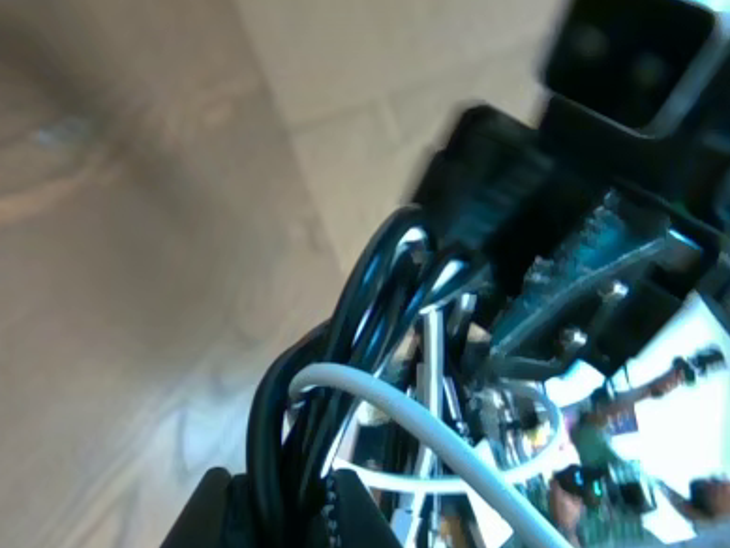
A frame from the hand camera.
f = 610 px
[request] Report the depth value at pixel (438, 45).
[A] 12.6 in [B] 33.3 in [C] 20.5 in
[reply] [B]
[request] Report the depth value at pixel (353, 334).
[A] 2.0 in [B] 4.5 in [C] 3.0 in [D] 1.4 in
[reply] [B]
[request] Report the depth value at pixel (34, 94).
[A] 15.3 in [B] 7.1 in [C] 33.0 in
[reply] [A]
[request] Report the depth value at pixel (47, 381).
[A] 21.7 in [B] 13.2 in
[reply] [B]
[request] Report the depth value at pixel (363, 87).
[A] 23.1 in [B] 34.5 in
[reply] [B]
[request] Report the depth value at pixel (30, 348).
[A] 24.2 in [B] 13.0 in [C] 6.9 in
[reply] [B]
